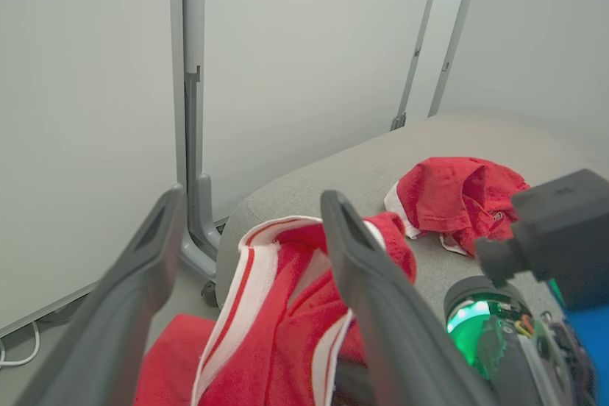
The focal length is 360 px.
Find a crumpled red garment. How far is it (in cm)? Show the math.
Pixel: (457, 196)
Edges: (441, 241), (469, 157)
Size in the image = √((469 − 441)² + (241 − 157)²) = 89 px
Actual size ≈ 11.6 cm
Distance = focal length × actual size / size in the image = 360 × 11.6 / 89 = 46.9 cm
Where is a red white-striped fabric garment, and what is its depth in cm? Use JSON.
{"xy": [265, 362], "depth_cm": 14.7}
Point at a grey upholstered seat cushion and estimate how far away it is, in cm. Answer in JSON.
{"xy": [339, 168], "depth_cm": 69.8}
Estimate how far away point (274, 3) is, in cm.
84.0
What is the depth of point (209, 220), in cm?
94.4
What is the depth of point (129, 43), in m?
0.635
